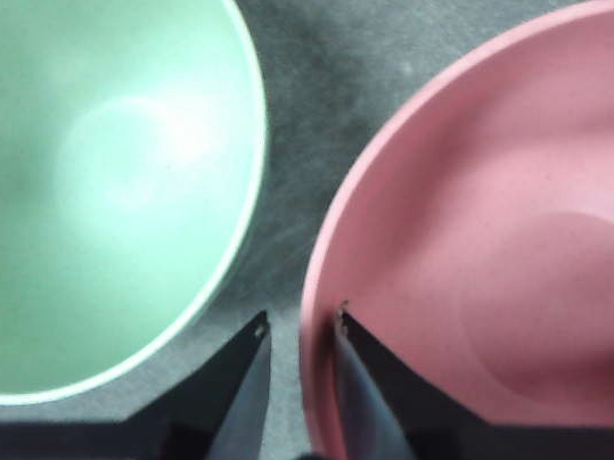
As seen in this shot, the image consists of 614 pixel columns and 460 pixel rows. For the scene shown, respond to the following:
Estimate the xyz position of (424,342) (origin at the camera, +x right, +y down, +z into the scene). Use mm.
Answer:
(36, 35, 159)

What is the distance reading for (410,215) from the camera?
152mm

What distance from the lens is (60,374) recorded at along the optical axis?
0.15 metres

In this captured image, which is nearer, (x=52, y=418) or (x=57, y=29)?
(x=57, y=29)

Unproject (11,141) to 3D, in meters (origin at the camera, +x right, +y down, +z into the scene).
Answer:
(-0.115, -0.034, 0.200)

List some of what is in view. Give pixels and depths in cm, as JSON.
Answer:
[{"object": "red bowl", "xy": [500, 260], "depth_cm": 17.0}]

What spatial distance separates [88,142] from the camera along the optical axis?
8.33 inches

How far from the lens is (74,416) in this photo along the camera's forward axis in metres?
0.21

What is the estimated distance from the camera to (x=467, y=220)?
0.17 m

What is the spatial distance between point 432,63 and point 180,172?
0.11 metres

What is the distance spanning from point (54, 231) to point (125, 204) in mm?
29

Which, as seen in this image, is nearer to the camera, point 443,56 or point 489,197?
point 489,197

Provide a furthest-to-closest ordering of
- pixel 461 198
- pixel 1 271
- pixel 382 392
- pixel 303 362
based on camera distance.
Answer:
1. pixel 1 271
2. pixel 461 198
3. pixel 303 362
4. pixel 382 392

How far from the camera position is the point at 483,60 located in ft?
0.34

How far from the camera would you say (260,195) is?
0.461ft

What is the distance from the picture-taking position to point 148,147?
21.0 centimetres

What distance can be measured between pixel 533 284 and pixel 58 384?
0.14m

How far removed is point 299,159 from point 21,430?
15.6 cm
